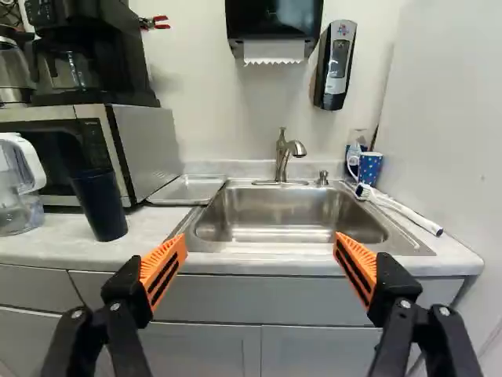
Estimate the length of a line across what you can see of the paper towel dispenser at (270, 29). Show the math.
True size ≈ 29.0 cm
Edges: (227, 29), (320, 29)
Apparent size = 320 - 227 = 93 px
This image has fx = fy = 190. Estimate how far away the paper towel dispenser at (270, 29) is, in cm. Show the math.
Distance from the camera = focal length · true size / apparent size = 190 · 29.0 / 93 = 59.2 cm
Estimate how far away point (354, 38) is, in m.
0.667
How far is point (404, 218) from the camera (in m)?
0.553
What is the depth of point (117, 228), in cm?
47.3
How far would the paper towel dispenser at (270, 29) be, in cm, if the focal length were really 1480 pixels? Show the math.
Distance from the camera = focal length · true size / apparent size = 1480 · 29.0 / 93 = 461.5 cm
